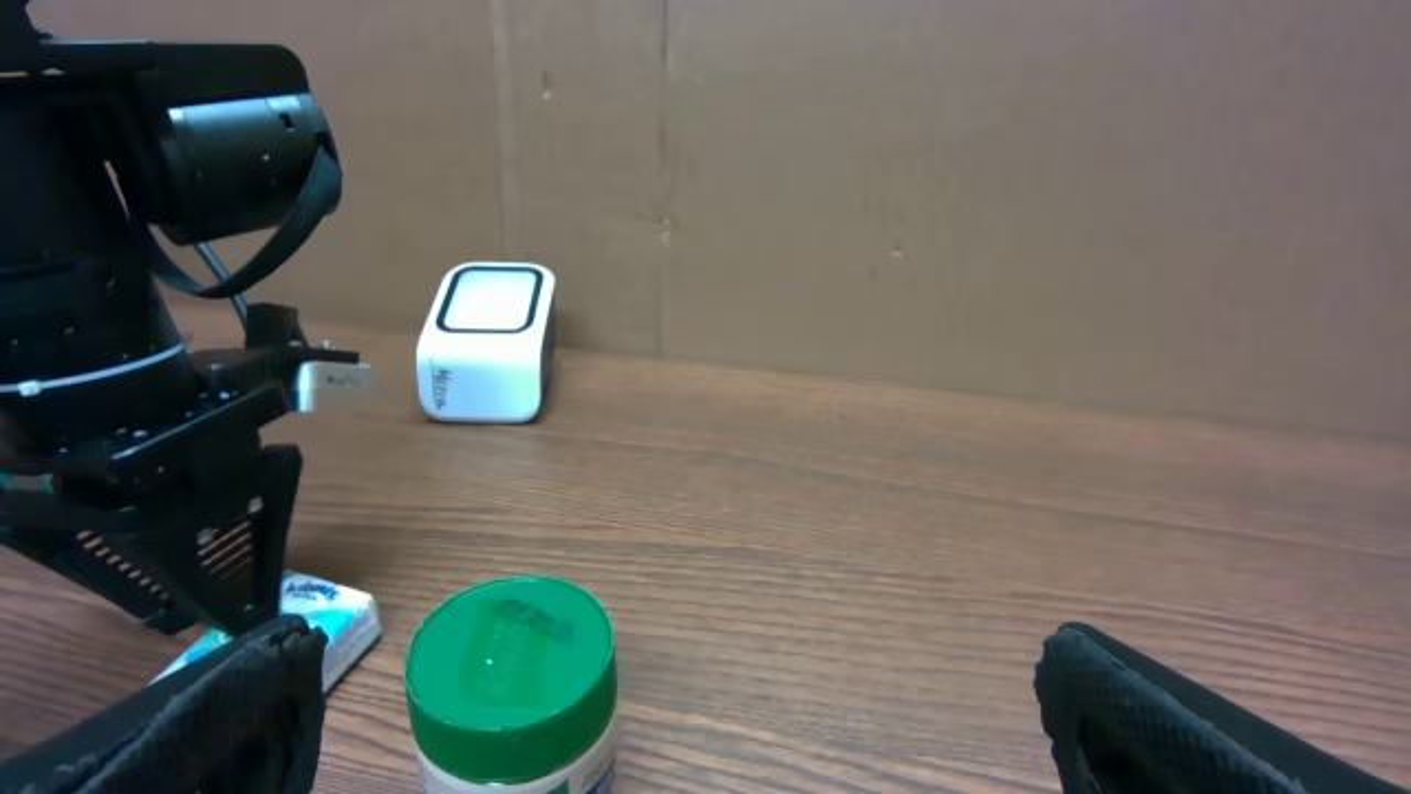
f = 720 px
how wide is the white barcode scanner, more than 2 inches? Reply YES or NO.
YES.
